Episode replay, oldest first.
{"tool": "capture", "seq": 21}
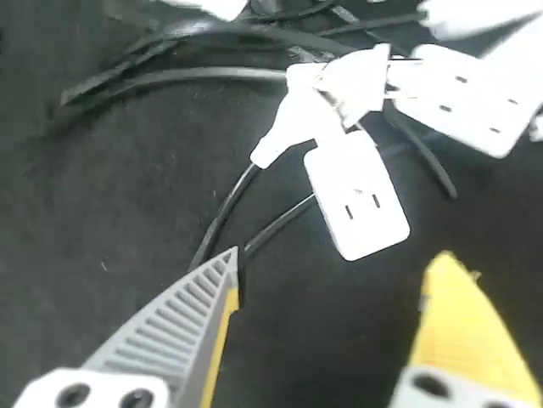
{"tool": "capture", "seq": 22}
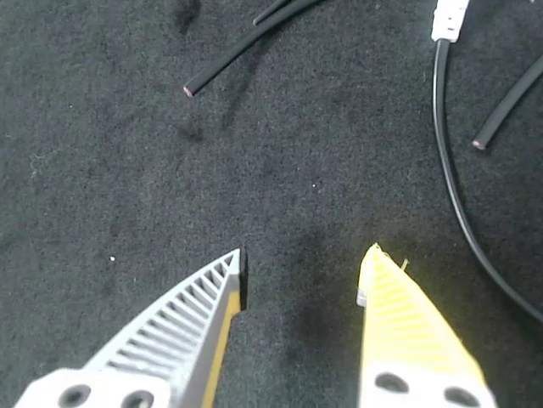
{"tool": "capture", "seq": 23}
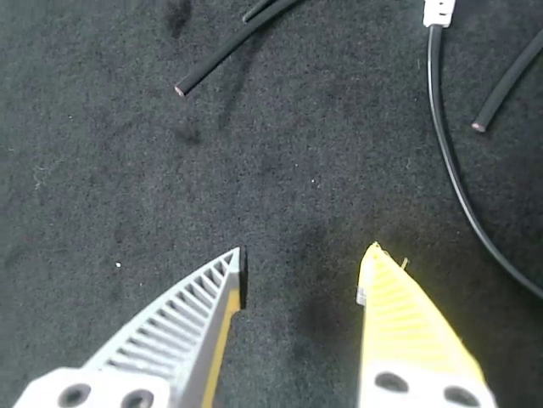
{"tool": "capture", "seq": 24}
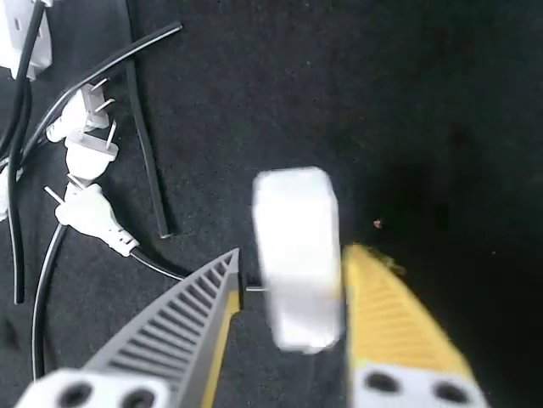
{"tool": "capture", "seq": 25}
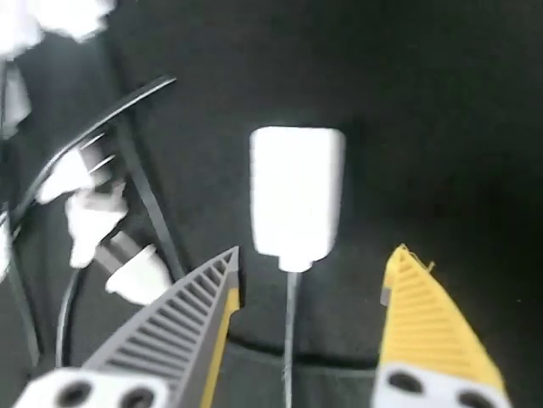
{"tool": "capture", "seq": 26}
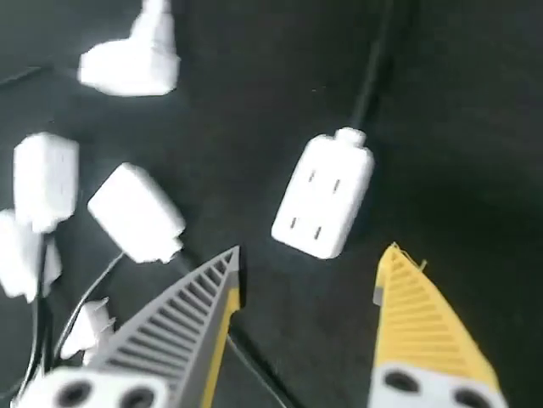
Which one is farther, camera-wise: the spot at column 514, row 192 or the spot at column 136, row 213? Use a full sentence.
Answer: Of the spot at column 514, row 192 and the spot at column 136, row 213, the more remote from the camera is the spot at column 136, row 213.
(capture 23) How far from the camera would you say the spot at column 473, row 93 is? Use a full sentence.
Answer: The z-distance from the camera to the spot at column 473, row 93 is 0.144 m.
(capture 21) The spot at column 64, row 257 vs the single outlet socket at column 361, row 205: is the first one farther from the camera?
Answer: Yes.
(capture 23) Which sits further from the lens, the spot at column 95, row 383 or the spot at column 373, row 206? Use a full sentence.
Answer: Of the spot at column 373, row 206 and the spot at column 95, row 383, the more remote from the camera is the spot at column 373, row 206.
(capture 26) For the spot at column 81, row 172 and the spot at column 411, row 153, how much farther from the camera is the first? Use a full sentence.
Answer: With the spot at column 411, row 153 set to zero depth, the spot at column 81, row 172 sits at 0.093 m.
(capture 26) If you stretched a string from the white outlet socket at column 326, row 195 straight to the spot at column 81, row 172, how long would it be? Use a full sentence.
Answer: The real-world distance between the white outlet socket at column 326, row 195 and the spot at column 81, row 172 is approximately 0.192 m.
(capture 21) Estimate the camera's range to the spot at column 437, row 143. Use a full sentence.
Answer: The depth of the spot at column 437, row 143 is 0.192 m.
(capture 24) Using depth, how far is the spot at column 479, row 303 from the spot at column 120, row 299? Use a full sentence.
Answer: The spot at column 479, row 303 and the spot at column 120, row 299 are 0.161 m apart.
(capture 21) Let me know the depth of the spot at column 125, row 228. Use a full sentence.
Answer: The camera is separated from the spot at column 125, row 228 by 0.177 m.
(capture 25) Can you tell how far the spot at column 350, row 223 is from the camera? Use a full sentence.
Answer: Relative to the camera, the spot at column 350, row 223 sits at a depth of 0.161 m.
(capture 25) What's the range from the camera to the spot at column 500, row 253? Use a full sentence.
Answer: The camera is separated from the spot at column 500, row 253 by 0.142 m.
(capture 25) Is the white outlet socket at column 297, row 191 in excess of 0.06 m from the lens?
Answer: Yes.
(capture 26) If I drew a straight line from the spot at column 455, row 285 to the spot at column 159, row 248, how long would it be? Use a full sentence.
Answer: The distance of the spot at column 455, row 285 from the spot at column 159, row 248 is about 0.146 m.
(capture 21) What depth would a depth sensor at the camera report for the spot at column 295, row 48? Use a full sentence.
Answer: Relative to the camera, the spot at column 295, row 48 sits at a depth of 0.175 m.
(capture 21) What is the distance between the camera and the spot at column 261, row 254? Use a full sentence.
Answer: From where the picture was taken, the spot at column 261, row 254 is about 0.187 m away.
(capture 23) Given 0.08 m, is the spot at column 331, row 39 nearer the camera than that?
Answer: No.
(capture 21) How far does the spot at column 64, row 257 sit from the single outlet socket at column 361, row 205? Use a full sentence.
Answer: Between the single outlet socket at column 361, row 205 and the spot at column 64, row 257, the distance is 0.133 m.
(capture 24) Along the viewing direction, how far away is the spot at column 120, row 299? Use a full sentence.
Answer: From the look of it, the spot at column 120, row 299 is 0.198 m from the camera.
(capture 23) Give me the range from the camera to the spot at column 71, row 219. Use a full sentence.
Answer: Looking through the camera, the spot at column 71, row 219 is about 0.183 m away.
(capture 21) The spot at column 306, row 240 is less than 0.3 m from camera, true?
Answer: Yes.
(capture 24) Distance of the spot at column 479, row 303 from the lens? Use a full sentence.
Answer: Along the camera's viewing axis, the spot at column 479, row 303 is 0.132 m out.
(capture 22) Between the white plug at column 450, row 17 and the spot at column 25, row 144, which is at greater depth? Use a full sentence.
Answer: Measured from the camera, the farther of the white plug at column 450, row 17 and the spot at column 25, row 144 is the spot at column 25, row 144.
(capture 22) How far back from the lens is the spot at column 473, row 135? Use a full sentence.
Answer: The photo places the spot at column 473, row 135 at a depth of 0.145 m.
